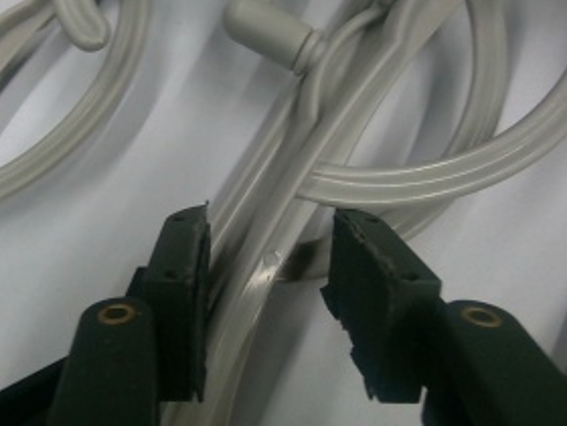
Which would the camera see as farther away: point x=351, y=268 or point x=33, y=392?
Between point x=33, y=392 and point x=351, y=268, the one that lies farther from the camera is point x=351, y=268.
What depth does the camera see point x=197, y=185 at (metres)?
In camera coordinates, point x=197, y=185 has a depth of 0.136 m.
I need the depth offset of point x=272, y=63 relative to point x=163, y=315, please. Answer in metres.
Relative to point x=163, y=315, point x=272, y=63 is further back by 0.078 m.
Measured from the camera, is point x=482, y=165 farther than point x=49, y=420?
yes
dist point x=351, y=268 to point x=482, y=165 (metres)?
The straight-line distance between point x=351, y=268 and point x=482, y=165 is 0.037 m.
What distance is there between point x=197, y=185 and point x=272, y=63 (metres)?
The estimated distance from point x=272, y=63 to point x=197, y=185 is 0.049 m.
